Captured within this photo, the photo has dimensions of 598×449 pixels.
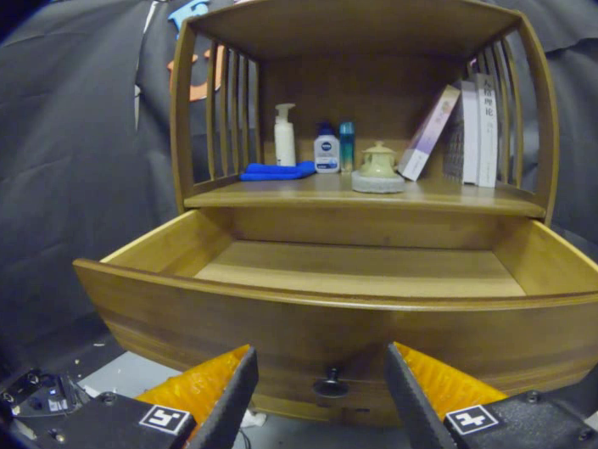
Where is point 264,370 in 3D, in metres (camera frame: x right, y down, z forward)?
(-0.029, 0.127, 0.185)

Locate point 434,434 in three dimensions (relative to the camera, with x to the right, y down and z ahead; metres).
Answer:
(0.040, 0.072, 0.053)

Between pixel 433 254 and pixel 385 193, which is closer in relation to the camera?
pixel 385 193

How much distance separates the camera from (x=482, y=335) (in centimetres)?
12.7

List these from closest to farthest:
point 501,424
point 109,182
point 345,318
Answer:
point 501,424, point 345,318, point 109,182

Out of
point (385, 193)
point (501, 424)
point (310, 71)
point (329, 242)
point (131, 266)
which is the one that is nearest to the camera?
point (501, 424)

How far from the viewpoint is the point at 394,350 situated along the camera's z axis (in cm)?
12.2

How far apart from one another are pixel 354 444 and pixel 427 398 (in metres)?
0.568

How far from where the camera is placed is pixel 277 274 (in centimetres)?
39.7

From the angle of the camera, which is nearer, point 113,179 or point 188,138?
point 188,138

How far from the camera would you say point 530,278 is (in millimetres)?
268

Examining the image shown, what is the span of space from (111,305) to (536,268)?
0.498 m

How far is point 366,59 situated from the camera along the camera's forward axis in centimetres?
56.6

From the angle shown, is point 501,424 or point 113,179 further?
point 113,179

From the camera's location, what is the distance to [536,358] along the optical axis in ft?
0.401

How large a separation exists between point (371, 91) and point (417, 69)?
14.2 centimetres

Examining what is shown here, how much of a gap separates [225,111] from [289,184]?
0.724 ft

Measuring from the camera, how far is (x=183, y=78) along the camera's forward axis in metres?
0.360

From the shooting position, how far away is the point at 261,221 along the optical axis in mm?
503

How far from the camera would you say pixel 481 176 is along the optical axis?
1.448 ft

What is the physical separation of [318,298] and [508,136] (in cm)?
48.1

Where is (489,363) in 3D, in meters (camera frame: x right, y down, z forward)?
(0.129, 0.107, 0.133)

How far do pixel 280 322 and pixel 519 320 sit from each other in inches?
5.87
